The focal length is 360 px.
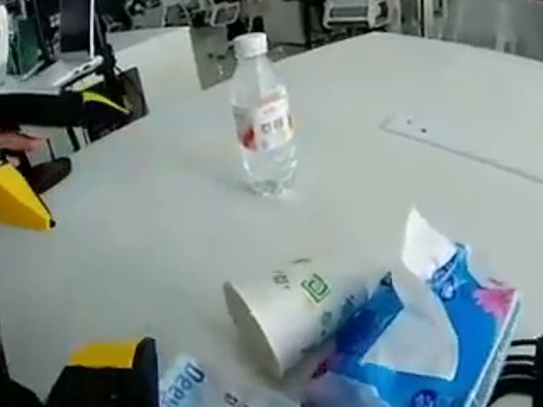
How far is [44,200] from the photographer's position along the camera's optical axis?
0.516m

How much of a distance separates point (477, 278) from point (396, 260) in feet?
0.281

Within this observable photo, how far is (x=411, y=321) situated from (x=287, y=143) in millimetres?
243

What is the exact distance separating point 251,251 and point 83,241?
228mm

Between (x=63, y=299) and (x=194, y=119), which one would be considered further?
(x=194, y=119)

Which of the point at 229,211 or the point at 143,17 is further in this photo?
the point at 143,17

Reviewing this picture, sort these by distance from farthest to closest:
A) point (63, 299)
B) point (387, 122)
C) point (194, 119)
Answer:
1. point (194, 119)
2. point (387, 122)
3. point (63, 299)

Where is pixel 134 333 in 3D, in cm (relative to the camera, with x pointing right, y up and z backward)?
(-12.5, -11.4, -28.9)

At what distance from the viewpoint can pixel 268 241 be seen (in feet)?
1.171

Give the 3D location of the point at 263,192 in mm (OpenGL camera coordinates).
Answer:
(-9, 13, -417)

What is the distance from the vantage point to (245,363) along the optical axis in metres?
0.253

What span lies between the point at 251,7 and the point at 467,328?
16.747 ft

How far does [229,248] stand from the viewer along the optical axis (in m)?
0.360

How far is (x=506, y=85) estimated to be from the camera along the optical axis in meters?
0.591

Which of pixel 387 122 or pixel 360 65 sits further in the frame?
pixel 360 65

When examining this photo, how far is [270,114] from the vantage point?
350 millimetres

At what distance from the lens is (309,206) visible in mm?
390

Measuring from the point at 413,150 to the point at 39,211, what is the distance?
0.427 m

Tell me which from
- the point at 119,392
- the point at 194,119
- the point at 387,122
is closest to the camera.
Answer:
the point at 119,392

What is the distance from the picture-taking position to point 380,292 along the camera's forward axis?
0.810 ft

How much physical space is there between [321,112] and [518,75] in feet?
1.603

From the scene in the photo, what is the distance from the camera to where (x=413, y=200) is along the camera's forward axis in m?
0.364

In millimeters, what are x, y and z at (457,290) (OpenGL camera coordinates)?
(129, -64, -225)
